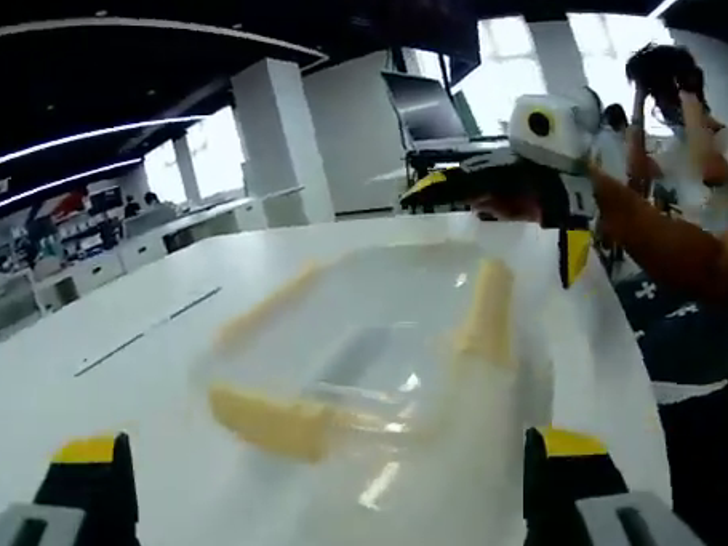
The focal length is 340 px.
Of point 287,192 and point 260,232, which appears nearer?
point 260,232

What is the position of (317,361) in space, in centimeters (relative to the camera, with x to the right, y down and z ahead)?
(-4.0, 7.8, 29.1)

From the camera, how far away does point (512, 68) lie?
368.9cm

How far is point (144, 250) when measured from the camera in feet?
6.879

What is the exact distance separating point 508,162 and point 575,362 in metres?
0.185

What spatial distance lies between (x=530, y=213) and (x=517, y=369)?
6.57 inches

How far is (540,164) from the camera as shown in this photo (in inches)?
10.75

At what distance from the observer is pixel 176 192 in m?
5.418

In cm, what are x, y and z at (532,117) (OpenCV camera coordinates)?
(15.2, -13.6, 25.0)

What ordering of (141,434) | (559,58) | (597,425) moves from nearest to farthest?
1. (597,425)
2. (141,434)
3. (559,58)

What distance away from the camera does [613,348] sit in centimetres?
22.0

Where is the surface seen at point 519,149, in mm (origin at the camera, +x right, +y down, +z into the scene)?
(148, -114, 278)

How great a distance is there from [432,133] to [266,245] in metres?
0.556

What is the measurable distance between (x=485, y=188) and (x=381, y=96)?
15.519 feet

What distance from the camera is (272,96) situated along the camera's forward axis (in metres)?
3.780

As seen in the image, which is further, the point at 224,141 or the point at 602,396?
the point at 224,141

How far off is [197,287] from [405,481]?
1.770 ft

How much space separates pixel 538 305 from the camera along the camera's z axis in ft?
1.037

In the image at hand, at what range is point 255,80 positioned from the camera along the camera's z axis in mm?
3781

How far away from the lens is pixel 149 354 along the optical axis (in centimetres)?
33.8

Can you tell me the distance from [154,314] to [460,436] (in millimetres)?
491

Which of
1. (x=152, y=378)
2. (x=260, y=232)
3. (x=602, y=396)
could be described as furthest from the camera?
(x=260, y=232)

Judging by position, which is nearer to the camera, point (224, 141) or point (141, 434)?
point (141, 434)
